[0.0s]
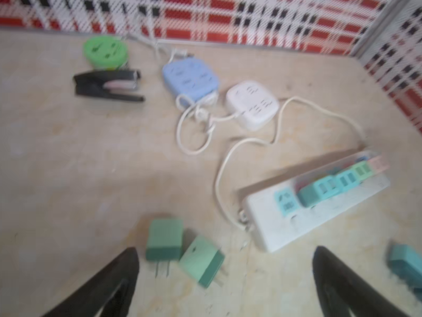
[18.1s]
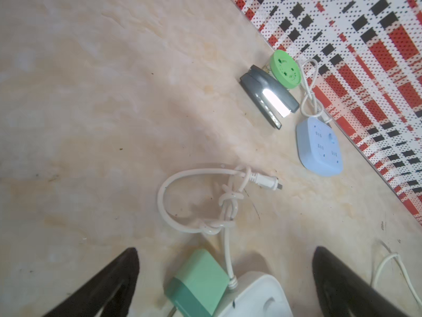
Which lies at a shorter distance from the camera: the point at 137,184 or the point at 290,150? the point at 137,184
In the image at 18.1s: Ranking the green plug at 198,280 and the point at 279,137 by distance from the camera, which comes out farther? the point at 279,137
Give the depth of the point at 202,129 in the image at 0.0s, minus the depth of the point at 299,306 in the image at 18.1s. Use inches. 4.8 in
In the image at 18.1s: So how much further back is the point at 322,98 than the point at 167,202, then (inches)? approximately 11.0 in
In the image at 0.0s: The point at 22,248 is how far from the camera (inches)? approximately 8.9 in
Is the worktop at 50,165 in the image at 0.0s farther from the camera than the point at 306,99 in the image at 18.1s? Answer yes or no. no
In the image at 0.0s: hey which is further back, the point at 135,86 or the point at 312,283 the point at 135,86
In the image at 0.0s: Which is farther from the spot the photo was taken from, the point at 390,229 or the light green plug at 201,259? the point at 390,229
